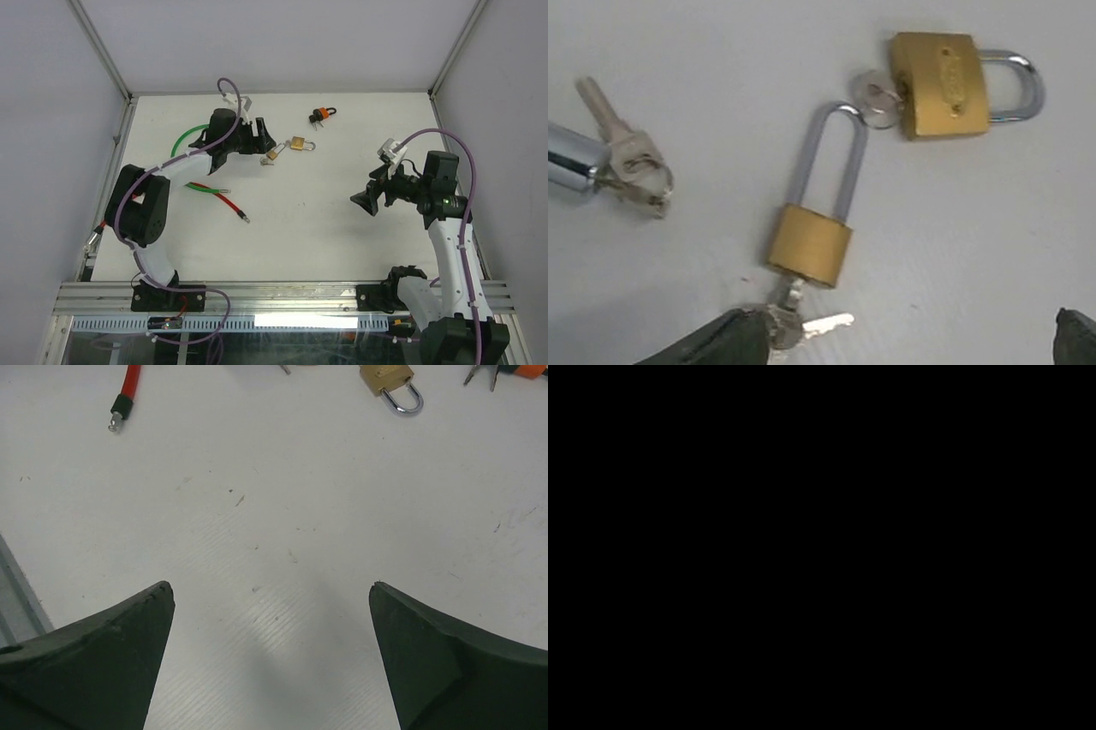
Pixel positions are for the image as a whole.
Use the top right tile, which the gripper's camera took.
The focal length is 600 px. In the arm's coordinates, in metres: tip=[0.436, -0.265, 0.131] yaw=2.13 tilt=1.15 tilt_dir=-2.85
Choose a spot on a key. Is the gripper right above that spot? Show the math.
Key: pixel (790, 321)
Spot straight below the gripper: (785, 339)
Gap right in the image: about 0.002 m
Gap up in the image: about 0.007 m
Image right, in the arm's axes = (cos(yaw), sin(yaw)) = (cos(2.13), sin(2.13)) = (-0.531, 0.848)
Image up, in the arm's axes = (-sin(yaw), cos(yaw)) = (-0.848, -0.531)
Move = gap right * image right + gap up * image up = 0.002 * (-0.531, 0.848) + 0.007 * (-0.848, -0.531) = (-0.007, -0.002) m
Target = tip + move = (0.436, -0.265) + (-0.007, -0.002) = (0.429, -0.267) m
Distance to move = sqrt((-0.007)^2 + (-0.002)^2) = 0.007 m
Lined up (within 0.02 m)? 0.007 < 0.02, so yes
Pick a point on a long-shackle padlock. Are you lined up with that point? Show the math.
Long-shackle padlock: pixel (812, 244)
Spot straight below the gripper: (785, 339)
Gap right in the image: about 0.006 m
Gap up in the image: about 0.036 m
Image right, in the arm's axes = (cos(yaw), sin(yaw)) = (cos(2.13), sin(2.13)) = (-0.531, 0.848)
Image up, in the arm's axes = (-sin(yaw), cos(yaw)) = (-0.848, -0.531)
Move = gap right * image right + gap up * image up = 0.006 * (-0.531, 0.848) + 0.036 * (-0.848, -0.531) = (-0.034, -0.014) m
Target = tip + move = (0.436, -0.265) + (-0.034, -0.014) = (0.402, -0.279) m
Distance to move = sqrt((-0.034)^2 + (-0.014)^2) = 0.037 m
Lined up (within 0.02 m)? 0.037 >= 0.02, so no
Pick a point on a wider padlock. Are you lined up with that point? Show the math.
Wider padlock: pixel (940, 86)
Spot straight below the gripper: (785, 339)
Gap right in the image: about 0.061 m
Gap up in the image: about 0.112 m
Image right, in the arm's axes = (cos(yaw), sin(yaw)) = (cos(2.13), sin(2.13)) = (-0.531, 0.848)
Image up, in the arm's axes = (-sin(yaw), cos(yaw)) = (-0.848, -0.531)
Move = gap right * image right + gap up * image up = 0.061 * (-0.531, 0.848) + 0.112 * (-0.848, -0.531) = (-0.127, -0.008) m
Target = tip + move = (0.436, -0.265) + (-0.127, -0.008) = (0.309, -0.273) m
Distance to move = sqrt((-0.127)^2 + (-0.008)^2) = 0.127 m
Lined up (within 0.02 m)? 0.127 >= 0.02, so no
